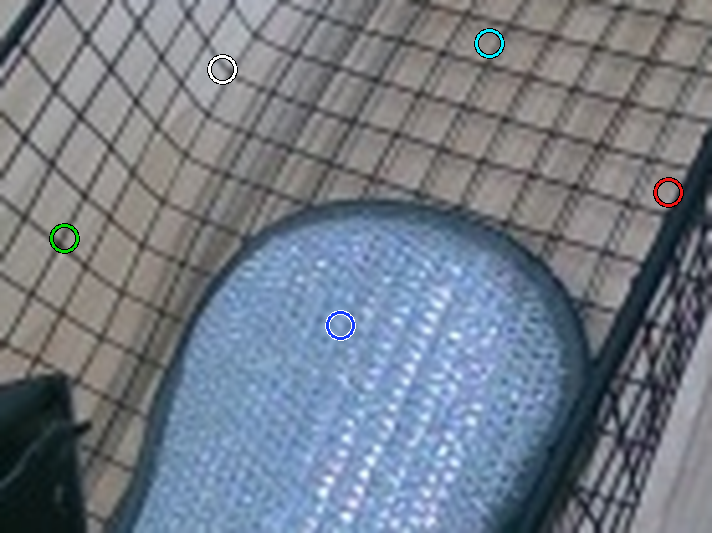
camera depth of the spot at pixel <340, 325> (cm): 24.6
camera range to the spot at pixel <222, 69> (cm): 32.1
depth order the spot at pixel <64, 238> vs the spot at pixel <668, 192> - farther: spot at pixel <64, 238>
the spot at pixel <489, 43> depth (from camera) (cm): 29.2
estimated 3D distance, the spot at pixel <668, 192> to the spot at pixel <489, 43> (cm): 6.7
